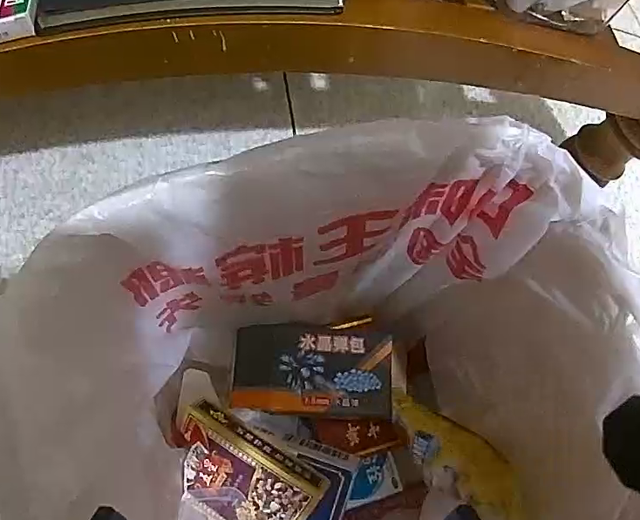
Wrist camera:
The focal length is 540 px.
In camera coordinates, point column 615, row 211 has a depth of 18.6 cm.
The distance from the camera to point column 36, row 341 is 14.3 cm.
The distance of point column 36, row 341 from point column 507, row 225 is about 18.4 cm.
